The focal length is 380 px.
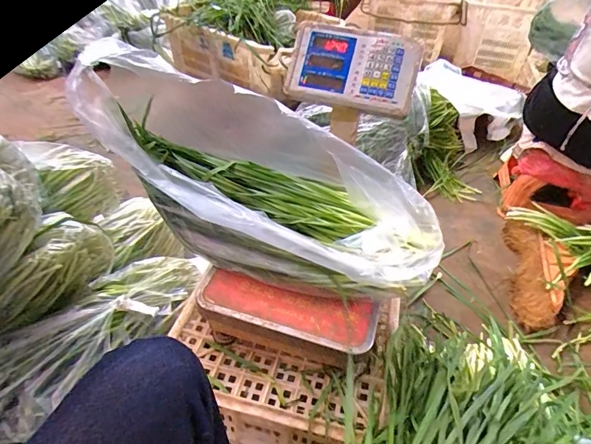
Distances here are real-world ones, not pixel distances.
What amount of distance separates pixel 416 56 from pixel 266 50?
692mm

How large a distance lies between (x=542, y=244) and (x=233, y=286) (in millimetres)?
837

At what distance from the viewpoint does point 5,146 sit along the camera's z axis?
73.2cm

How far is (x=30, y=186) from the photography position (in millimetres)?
746

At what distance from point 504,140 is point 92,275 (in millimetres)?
1460

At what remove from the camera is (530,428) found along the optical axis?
1.744 ft

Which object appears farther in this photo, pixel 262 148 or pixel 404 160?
pixel 404 160

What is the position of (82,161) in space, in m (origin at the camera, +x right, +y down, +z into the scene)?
(-0.470, -0.133, 0.845)

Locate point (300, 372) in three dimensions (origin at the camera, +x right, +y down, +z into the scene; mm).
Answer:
(8, 251, 641)

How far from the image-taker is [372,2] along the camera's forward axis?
1953 millimetres

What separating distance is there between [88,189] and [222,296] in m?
0.448

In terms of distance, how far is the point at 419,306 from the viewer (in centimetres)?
92.2

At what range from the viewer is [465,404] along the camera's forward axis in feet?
1.794

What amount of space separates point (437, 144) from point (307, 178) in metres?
0.854

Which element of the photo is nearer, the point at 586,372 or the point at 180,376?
the point at 180,376

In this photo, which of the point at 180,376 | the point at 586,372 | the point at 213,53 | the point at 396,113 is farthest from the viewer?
the point at 213,53

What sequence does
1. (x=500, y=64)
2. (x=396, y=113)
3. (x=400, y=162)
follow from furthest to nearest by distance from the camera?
1. (x=500, y=64)
2. (x=400, y=162)
3. (x=396, y=113)

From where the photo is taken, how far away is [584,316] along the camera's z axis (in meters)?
0.919

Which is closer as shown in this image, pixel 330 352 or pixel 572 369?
pixel 330 352

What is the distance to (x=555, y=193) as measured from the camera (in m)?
1.286

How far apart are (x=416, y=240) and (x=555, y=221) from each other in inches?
28.77

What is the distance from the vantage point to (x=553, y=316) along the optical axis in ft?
2.918

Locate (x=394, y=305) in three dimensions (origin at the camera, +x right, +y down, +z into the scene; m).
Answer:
(0.182, 0.155, 0.707)
